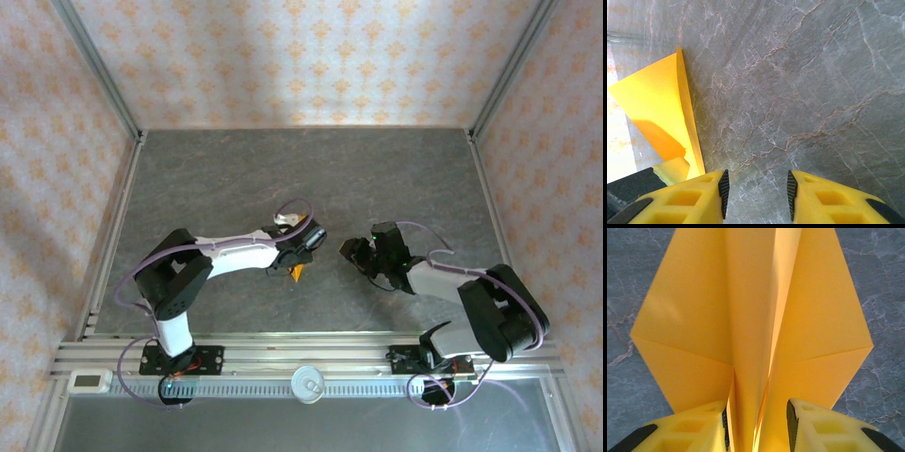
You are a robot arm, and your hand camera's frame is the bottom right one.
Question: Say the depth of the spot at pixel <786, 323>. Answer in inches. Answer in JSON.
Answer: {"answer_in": 4.3}

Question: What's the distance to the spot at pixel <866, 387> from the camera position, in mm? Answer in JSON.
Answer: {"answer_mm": 121}

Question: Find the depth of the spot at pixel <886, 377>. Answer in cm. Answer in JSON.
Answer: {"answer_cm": 12.2}

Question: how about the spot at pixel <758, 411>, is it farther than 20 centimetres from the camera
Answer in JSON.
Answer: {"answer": false}

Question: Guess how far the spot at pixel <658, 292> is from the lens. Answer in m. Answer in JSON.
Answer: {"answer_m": 0.101}

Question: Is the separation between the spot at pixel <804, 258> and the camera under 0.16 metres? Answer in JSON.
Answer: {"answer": true}

